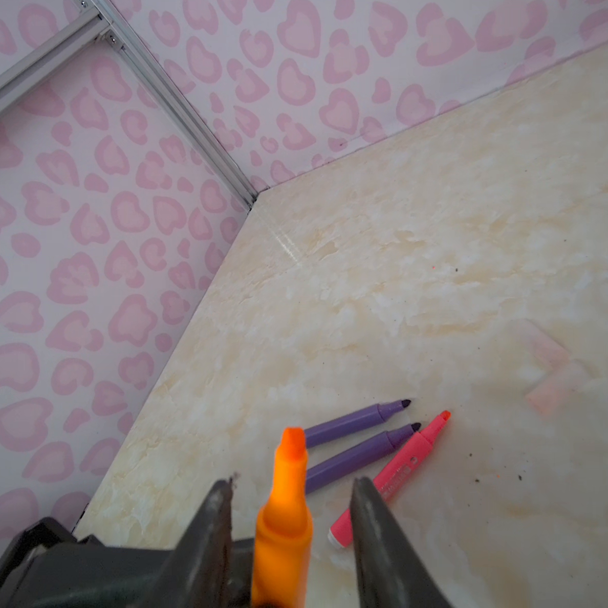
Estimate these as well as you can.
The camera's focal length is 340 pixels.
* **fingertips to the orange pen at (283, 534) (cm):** 1.0
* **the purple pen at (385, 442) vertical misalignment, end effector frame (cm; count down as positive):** 12.1
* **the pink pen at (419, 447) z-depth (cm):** 24.7
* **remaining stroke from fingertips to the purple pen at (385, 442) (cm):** 12.8
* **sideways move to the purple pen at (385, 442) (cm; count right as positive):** 7.6
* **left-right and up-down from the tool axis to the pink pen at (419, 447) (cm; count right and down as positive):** [9.6, 11.1]
